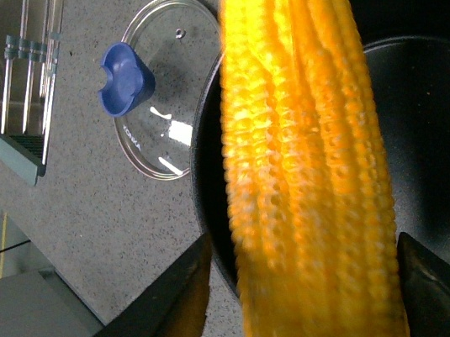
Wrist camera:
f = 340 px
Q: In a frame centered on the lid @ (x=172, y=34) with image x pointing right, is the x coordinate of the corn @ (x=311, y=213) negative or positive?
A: positive
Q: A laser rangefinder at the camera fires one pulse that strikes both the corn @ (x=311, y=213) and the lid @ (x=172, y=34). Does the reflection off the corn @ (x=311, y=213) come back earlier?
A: yes
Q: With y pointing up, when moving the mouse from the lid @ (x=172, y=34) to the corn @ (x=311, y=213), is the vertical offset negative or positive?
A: negative
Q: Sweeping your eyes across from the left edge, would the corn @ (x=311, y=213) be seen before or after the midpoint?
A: after
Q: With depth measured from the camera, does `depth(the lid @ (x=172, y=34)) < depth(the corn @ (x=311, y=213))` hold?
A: no
